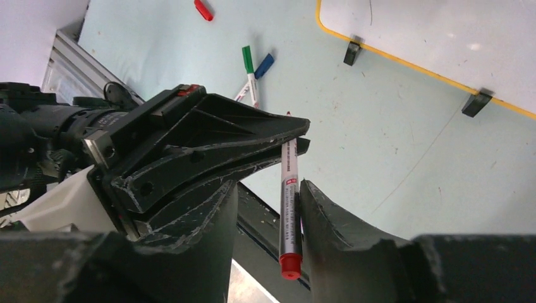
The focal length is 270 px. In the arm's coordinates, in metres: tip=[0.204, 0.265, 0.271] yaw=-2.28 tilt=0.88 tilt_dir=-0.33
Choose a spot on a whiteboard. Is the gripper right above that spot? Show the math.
Whiteboard: at (442, 38)
Going straight down, the gripper lands at: (346, 150)
Error right in the picture ≈ 0.104 m
Error up in the picture ≈ 0.123 m
Picture right, in the arm's axes = (cos(yaw), sin(yaw)) = (cos(-2.28), sin(-2.28)) = (-0.651, -0.759)
Picture up, in the arm's axes = (-sin(yaw), cos(yaw)) = (0.759, -0.651)
Move = error right × picture right + error up × picture up = 0.104 × (-0.651, -0.759) + 0.123 × (0.759, -0.651) = (0.026, -0.159) m
Target = tip + move = (0.204, 0.265) + (0.026, -0.159) = (0.230, 0.106) m
Length of the move = √(0.026² + (-0.159)²) = 0.161 m
Lined up (within 0.02 m)? 0.161 ≥ 0.02, so no
